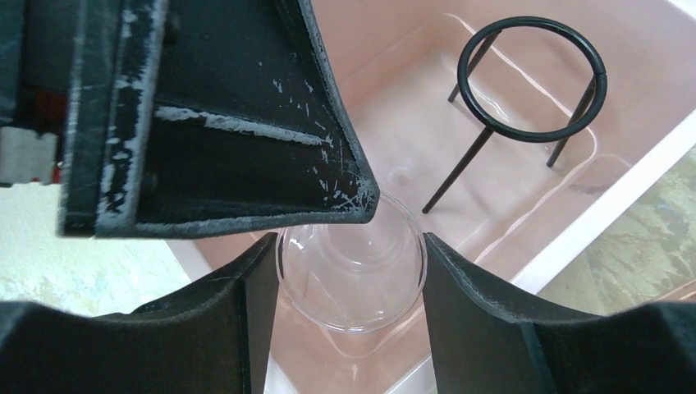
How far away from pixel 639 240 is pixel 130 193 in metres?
0.360

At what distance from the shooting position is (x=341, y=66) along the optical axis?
315 mm

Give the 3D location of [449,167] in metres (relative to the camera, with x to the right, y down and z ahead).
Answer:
(0.084, -0.031, 0.315)

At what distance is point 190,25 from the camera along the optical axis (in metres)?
0.070

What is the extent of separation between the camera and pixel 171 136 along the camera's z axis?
7.2 centimetres

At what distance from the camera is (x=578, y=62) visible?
23.0 centimetres

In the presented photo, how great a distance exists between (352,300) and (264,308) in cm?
4.0

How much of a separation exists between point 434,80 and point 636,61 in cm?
17.0

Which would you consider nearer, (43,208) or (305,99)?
(305,99)

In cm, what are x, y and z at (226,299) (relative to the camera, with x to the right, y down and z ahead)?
(-2.9, 2.2, 8.1)

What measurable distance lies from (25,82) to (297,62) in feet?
0.187

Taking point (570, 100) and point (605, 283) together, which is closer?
point (570, 100)

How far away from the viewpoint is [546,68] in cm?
25.6

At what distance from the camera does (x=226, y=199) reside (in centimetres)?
8.4

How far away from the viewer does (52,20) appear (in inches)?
2.90

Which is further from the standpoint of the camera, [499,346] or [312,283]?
[312,283]

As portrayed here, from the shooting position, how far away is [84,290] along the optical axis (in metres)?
0.314
